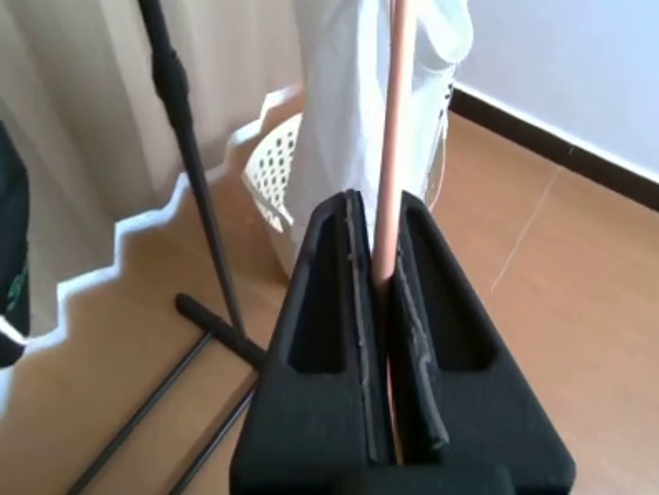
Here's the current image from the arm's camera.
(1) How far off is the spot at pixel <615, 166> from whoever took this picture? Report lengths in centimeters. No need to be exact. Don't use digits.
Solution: One hundred forty-four centimetres
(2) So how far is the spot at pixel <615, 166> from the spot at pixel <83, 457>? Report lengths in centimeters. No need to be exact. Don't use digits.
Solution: One hundred forty-seven centimetres
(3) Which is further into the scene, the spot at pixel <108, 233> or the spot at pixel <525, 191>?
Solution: The spot at pixel <525, 191>
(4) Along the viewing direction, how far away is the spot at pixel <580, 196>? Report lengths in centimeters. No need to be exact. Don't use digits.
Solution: One hundred fifty centimetres
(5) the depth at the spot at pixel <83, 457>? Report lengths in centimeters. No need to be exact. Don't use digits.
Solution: One hundred eleven centimetres
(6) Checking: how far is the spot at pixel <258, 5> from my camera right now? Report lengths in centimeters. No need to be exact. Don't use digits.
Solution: One hundred twenty-nine centimetres
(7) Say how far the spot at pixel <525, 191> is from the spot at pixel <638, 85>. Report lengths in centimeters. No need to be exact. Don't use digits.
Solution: Thirty-eight centimetres
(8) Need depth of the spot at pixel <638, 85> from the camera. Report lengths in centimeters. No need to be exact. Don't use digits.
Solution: One hundred twenty-six centimetres
